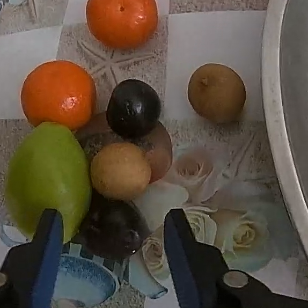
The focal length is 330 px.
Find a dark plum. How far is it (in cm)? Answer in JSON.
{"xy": [111, 230], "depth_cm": 12.9}
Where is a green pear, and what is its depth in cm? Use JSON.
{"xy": [50, 178], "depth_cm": 12.7}
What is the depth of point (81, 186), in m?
0.132
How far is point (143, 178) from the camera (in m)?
0.135
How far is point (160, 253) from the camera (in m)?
0.139
